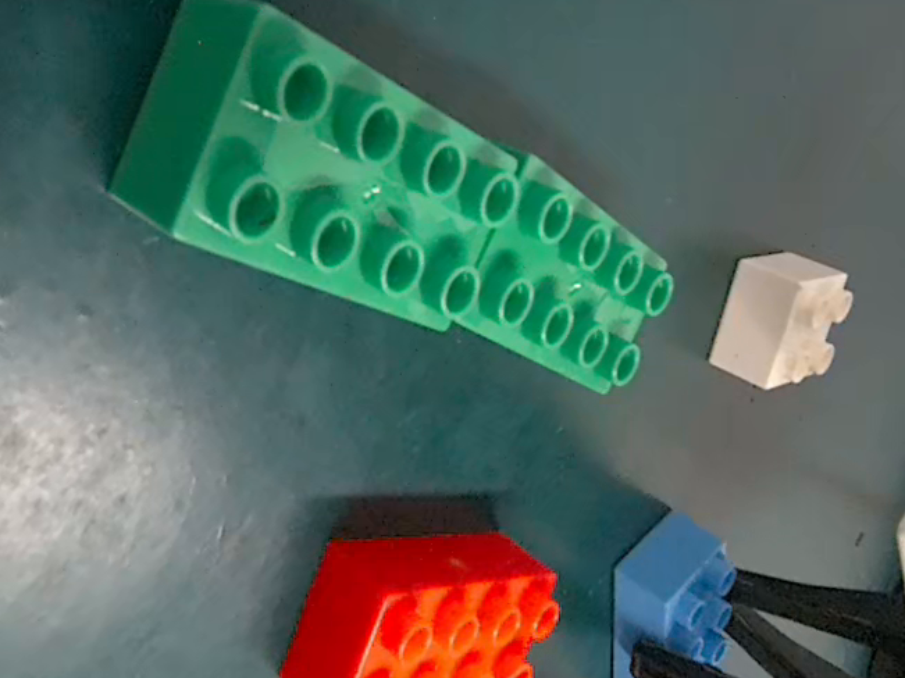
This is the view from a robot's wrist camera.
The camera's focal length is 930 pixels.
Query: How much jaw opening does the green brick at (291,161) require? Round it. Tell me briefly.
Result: I'd put it at 3 cm.
